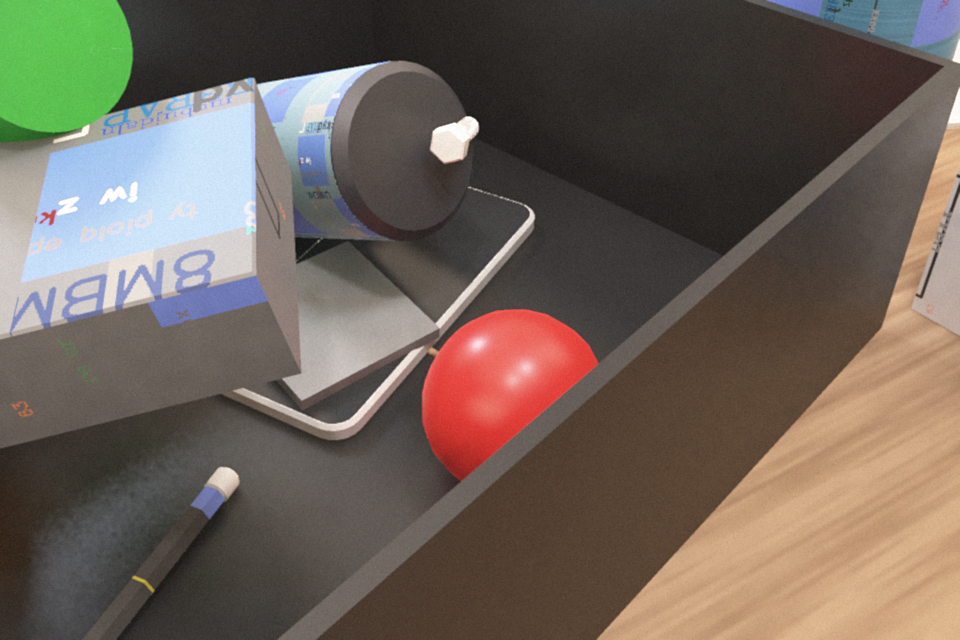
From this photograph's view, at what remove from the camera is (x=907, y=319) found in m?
0.45

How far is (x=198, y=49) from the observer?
0.48 m

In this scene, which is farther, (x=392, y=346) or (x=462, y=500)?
(x=392, y=346)

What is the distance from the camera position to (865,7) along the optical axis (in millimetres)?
415

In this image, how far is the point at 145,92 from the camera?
0.47 m

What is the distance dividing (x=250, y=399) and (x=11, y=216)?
132 mm

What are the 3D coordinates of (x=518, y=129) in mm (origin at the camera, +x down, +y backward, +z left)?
(-94, -523, -19)

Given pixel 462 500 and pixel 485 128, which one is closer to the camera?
pixel 462 500

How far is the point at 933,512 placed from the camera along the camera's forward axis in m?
0.37

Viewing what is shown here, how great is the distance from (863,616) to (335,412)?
0.634ft

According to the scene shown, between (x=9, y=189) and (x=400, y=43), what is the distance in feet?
0.95

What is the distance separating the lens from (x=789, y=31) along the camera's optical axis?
39.5cm

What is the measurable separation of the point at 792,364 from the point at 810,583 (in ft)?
0.24

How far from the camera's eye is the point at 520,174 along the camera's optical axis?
52.4cm

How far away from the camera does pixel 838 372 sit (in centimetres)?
41.9

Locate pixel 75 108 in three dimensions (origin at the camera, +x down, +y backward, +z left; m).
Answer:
(-0.062, -0.313, 0.119)

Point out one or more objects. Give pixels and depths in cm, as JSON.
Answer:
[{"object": "tile", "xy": [349, 323], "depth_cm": 41.9}]

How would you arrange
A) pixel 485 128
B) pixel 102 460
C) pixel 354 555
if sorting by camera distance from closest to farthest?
pixel 354 555
pixel 102 460
pixel 485 128
